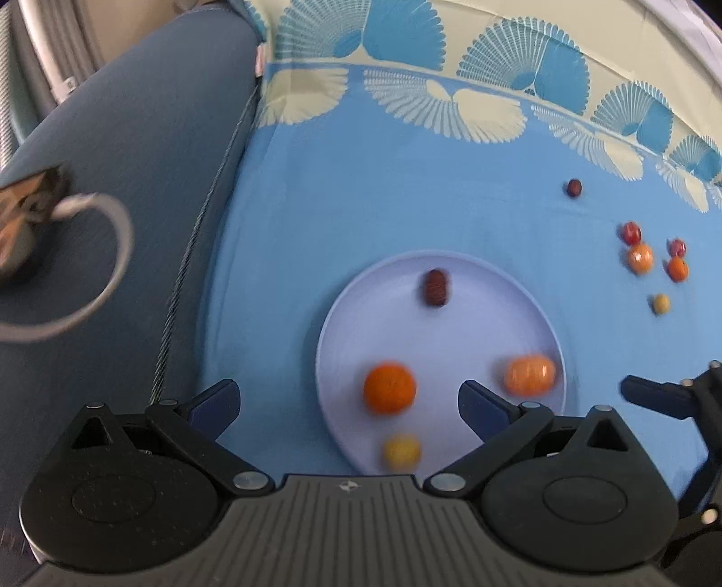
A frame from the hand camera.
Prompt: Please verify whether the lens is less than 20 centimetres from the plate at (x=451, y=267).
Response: Nope

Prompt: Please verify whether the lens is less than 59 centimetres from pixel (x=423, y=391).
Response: Yep

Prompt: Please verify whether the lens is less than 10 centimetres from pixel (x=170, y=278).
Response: Nope

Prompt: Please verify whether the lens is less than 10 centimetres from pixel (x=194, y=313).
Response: Nope

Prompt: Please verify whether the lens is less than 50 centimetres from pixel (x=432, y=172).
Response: Yep

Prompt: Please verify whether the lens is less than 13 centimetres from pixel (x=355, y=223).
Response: Nope

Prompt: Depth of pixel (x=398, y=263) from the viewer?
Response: 27.1 centimetres

